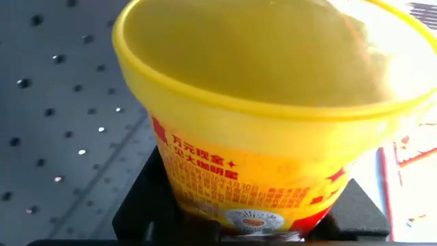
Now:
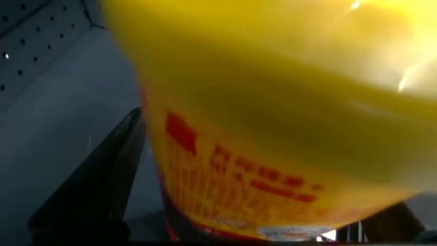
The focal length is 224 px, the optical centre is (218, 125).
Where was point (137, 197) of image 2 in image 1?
out of view
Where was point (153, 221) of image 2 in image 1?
out of view
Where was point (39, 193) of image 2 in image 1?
out of view
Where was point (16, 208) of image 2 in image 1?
out of view
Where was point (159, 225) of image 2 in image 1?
out of view
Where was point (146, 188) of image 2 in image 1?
out of view
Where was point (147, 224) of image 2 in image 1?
out of view
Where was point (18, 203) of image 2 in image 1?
out of view
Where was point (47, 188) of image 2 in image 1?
out of view
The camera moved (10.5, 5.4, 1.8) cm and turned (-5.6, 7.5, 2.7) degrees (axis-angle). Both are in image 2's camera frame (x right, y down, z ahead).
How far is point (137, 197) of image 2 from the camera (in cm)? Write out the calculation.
Same point in image 1: out of view, so can't triangulate
Depth by eye ≈ 20.5 cm
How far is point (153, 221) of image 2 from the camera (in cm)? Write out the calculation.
Same point in image 1: out of view, so can't triangulate
Depth by eye ≈ 19.6 cm
